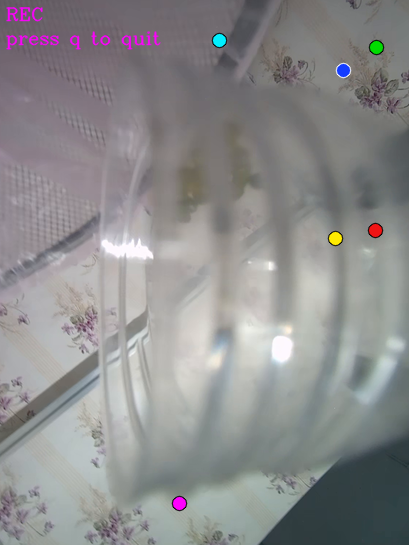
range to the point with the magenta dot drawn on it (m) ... 0.551
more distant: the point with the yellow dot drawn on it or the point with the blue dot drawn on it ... point with the blue dot drawn on it
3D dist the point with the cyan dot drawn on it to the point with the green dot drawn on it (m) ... 0.517
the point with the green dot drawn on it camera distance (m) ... 0.433
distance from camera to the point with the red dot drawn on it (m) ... 0.181
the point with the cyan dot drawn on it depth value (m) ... 0.102
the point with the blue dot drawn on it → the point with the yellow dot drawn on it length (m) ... 0.532
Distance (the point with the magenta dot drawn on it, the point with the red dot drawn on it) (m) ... 0.699
